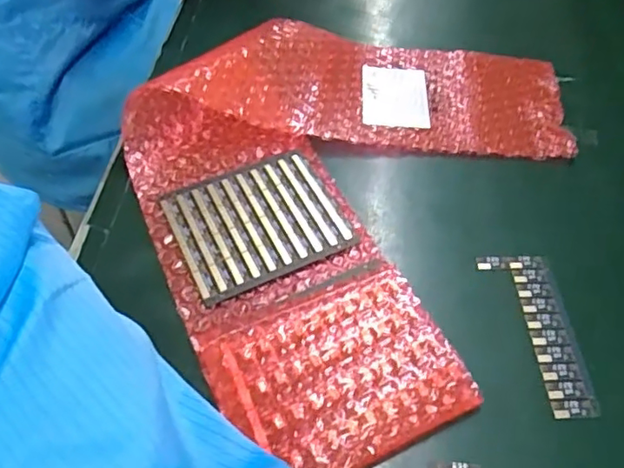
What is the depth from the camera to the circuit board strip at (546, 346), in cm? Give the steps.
Edge pixels: (505, 256), (589, 418)
Actual size across the view ≈ 10.3 cm
Apparent size = √((589 - 505)² + (418 - 256)²) = 182 px
Focal length ≈ 570 px
Distance = focal length × actual size / apparent size = 570 × 10.3 / 182 = 32.3 cm
